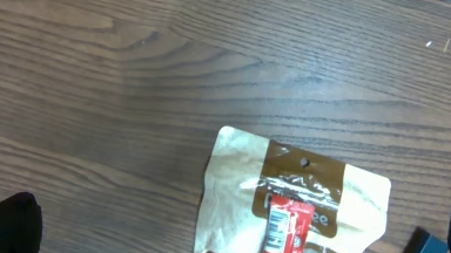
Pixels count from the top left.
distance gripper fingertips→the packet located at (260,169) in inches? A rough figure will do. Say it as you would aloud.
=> nine inches
